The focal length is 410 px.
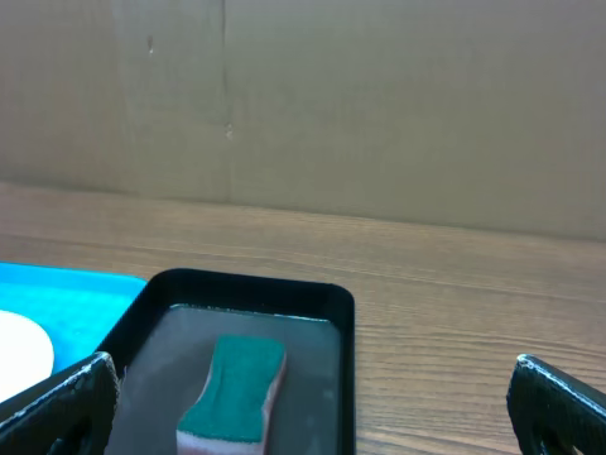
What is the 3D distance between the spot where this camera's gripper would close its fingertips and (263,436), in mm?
184

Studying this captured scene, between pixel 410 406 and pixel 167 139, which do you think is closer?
pixel 410 406

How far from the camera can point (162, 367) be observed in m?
0.332

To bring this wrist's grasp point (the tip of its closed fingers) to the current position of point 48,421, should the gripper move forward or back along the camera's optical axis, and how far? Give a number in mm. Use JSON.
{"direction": "back", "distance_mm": 22}

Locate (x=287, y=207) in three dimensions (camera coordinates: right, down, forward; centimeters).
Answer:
(-2.4, -3.0, 63.2)

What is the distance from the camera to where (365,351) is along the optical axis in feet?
1.198

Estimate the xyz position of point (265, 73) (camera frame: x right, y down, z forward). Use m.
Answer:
(-0.049, -0.204, 0.545)

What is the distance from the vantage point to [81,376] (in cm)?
8.3

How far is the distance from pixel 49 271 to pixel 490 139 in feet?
1.818

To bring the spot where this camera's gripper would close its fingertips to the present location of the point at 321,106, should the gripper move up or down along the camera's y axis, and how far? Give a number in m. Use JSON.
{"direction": "up", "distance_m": 0.198}

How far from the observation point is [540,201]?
579 mm

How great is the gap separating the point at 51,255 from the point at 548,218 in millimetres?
662

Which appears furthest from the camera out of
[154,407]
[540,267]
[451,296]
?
[540,267]

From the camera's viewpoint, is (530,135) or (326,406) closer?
(326,406)

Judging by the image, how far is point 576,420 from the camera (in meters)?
0.071

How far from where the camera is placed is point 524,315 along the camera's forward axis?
16.70 inches

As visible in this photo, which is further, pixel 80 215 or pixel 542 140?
pixel 80 215

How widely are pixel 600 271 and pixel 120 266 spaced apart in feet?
1.945

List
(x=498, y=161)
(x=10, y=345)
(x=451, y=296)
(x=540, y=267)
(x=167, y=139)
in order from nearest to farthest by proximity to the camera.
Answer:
(x=10, y=345)
(x=451, y=296)
(x=540, y=267)
(x=498, y=161)
(x=167, y=139)

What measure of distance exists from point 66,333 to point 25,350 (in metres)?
0.034

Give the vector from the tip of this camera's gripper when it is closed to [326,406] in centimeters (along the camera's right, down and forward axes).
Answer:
(1.6, 9.9, 21.0)

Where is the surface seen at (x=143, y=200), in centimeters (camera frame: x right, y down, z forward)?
(-24.7, -4.2, 63.7)

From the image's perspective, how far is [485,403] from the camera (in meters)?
0.317

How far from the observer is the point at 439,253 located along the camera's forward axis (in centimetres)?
53.8

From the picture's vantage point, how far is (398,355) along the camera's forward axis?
36.2 cm

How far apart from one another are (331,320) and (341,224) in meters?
0.237

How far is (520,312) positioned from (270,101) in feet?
1.321
